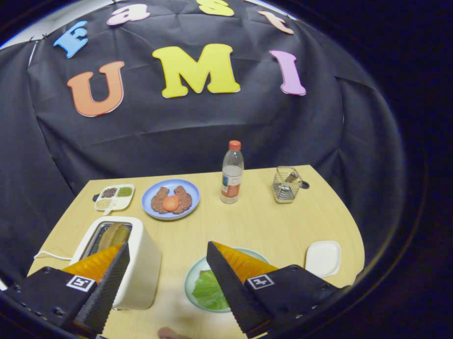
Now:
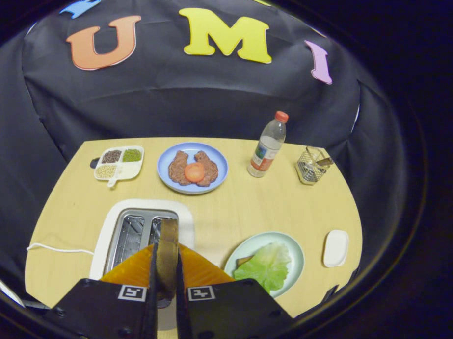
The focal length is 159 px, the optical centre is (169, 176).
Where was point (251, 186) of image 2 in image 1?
[221, 211]
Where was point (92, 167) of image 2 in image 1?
[93, 201]
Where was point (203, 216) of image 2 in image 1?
[175, 238]
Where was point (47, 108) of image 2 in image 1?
[59, 149]
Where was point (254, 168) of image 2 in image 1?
[224, 195]
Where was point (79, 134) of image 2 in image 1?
[86, 174]
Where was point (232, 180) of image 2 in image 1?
[205, 207]
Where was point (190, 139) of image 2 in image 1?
[172, 177]
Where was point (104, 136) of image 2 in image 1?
[106, 176]
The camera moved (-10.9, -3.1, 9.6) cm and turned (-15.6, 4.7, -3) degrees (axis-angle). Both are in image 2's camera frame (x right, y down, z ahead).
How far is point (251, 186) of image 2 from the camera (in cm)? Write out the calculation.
Same point in image 1: (221, 211)
Lens distortion: too large to triangulate
Depth ~ 40.9 cm
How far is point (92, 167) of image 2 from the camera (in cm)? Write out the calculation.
Same point in image 1: (93, 201)
Lens distortion: too large to triangulate
Depth ~ 51.1 cm
